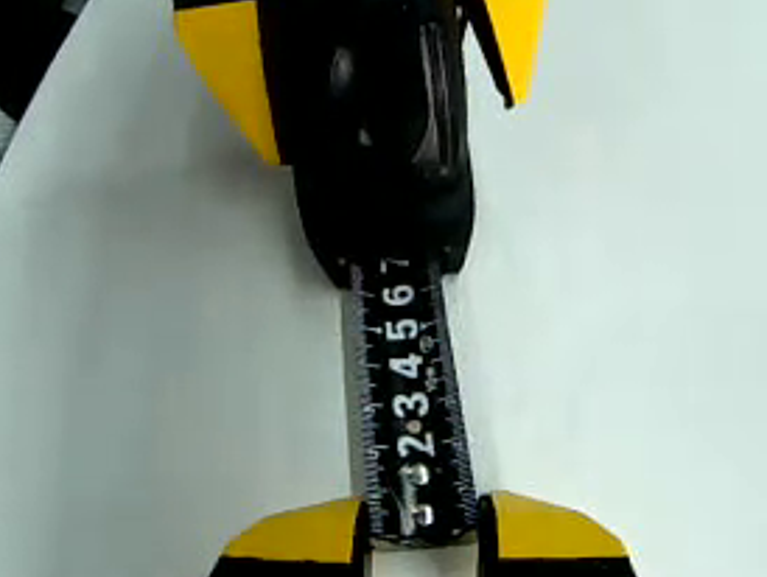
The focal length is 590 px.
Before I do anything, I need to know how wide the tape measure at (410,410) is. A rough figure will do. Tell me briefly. Maybe 2 centimetres.
